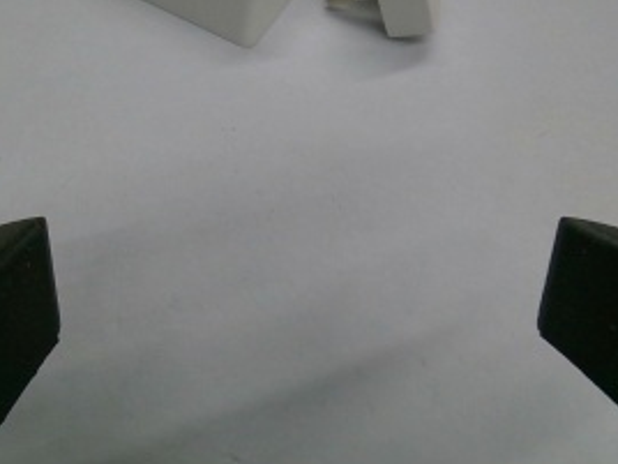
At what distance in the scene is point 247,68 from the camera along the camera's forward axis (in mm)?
162

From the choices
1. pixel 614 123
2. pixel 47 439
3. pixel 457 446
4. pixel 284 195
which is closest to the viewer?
pixel 47 439

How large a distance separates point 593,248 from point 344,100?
0.098m

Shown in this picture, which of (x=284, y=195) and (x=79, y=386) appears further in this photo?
(x=284, y=195)

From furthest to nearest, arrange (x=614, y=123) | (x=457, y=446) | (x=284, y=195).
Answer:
1. (x=614, y=123)
2. (x=284, y=195)
3. (x=457, y=446)

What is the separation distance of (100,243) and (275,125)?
0.063m

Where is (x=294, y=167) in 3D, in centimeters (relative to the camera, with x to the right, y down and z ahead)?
(-0.5, -1.9, 14.7)

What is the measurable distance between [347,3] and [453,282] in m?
0.108

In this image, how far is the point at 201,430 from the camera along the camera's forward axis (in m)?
0.107

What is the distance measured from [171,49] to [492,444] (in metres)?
0.145

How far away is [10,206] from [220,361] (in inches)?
2.61

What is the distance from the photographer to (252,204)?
0.452 ft

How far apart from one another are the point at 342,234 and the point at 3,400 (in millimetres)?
92

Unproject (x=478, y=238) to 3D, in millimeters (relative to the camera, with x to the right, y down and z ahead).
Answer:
(49, 2, 150)

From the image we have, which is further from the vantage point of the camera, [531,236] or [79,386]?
[531,236]

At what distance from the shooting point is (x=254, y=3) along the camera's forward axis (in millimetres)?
153

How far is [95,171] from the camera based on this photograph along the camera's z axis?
0.429 feet

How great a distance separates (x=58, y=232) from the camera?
12.0cm

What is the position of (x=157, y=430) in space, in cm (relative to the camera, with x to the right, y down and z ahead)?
(-3.3, 4.3, 10.5)

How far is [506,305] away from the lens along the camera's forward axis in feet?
0.465

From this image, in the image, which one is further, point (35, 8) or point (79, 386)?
point (35, 8)

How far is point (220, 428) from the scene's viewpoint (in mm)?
109

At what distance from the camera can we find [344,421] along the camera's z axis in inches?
4.57
